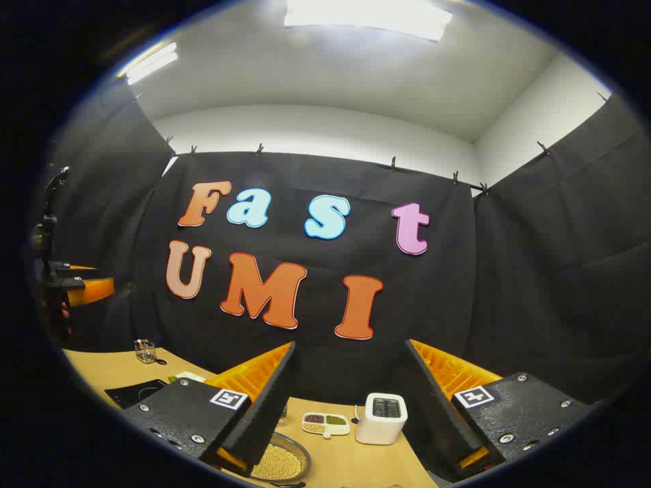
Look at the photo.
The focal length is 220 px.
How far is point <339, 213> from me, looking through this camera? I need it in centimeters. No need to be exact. 95 centimeters.
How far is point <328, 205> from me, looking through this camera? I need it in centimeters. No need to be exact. 96 centimeters.
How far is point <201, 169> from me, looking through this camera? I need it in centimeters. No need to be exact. 110 centimeters.
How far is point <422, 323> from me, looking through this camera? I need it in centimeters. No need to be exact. 80 centimeters.
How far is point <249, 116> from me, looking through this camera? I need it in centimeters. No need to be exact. 187 centimeters.
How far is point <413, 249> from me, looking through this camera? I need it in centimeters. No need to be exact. 90 centimeters.
